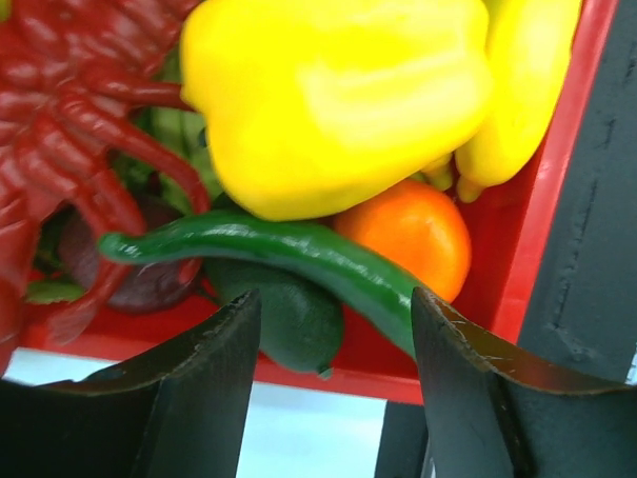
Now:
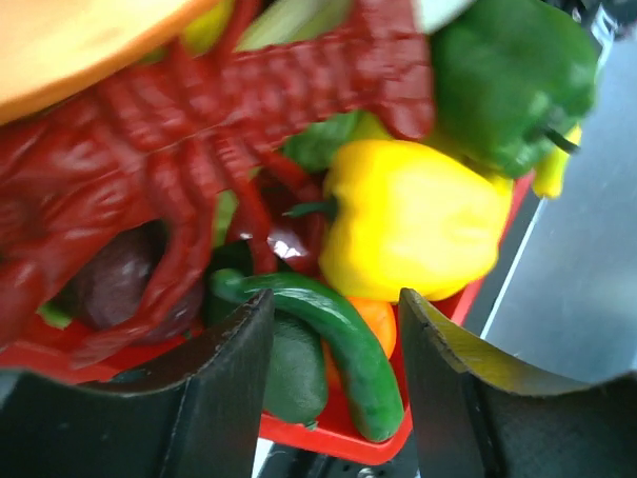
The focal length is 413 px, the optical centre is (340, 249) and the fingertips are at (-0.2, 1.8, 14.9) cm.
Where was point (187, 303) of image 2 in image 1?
[167, 271]
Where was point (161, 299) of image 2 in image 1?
[109, 272]
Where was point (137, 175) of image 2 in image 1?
[11, 167]
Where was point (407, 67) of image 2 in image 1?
out of view
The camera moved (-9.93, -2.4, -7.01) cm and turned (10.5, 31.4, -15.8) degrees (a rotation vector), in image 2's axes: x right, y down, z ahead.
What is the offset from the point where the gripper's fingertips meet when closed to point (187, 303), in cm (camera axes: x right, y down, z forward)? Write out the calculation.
Match in image 1: (167, 271)
Lens distortion: small
Without the rotation = (167, 271) rotated by (-10.5, -31.4, 15.8) degrees = (-251, 262)
Disparity in x = -251 - 187 = -438 px
Pixels from centre = -251 - 340 = -591 px
Depth = (focal length * move right - pixels from centre * move ahead) / disparity = (413 * (-9.93) - (-591) * (-7.01)) / (-438) = (-4101.09 - 4142.91) / (-438) = -8244 / (-438) = 18.8 cm
Right of the camera = (x - centre x) * depth / focal length = (187 - 340) * 18.8 / 413 = -7.0 cm
Down from the camera = (y - centre y) * depth / focal length = (303 - 249) * 18.8 / 413 = 2.5 cm
Offset = (right, down, depth) - fingertips = (-7.0, 2.5, 18.8) - (-0.2, 1.8, 14.9) = (-6.8, 0.7, 3.9) cm
Between the fingers? no
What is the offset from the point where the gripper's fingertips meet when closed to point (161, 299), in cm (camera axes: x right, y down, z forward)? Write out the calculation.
Match in image 1: (109, 272)
Lens distortion: small
Without the rotation = (109, 272) rotated by (-10.5, -31.4, 15.8) degrees = (-411, 234)
Disparity in x = -411 - 161 = -572 px
Pixels from centre = -411 - 340 = -751 px
Depth = (focal length * move right - pixels from centre * move ahead) / disparity = (413 * (-9.93) - (-751) * (-7.01)) / (-572) = (-4101.09 - 5264.51) / (-572) = -9365.6 / (-572) = 16.4 cm
Right of the camera = (x - centre x) * depth / focal length = (161 - 340) * 16.4 / 413 = -7.1 cm
Down from the camera = (y - centre y) * depth / focal length = (299 - 249) * 16.4 / 413 = 2.0 cm
Offset = (right, down, depth) - fingertips = (-7.1, 2.0, 16.4) - (-0.2, 1.8, 14.9) = (-6.9, 0.2, 1.5) cm
Between the fingers? no
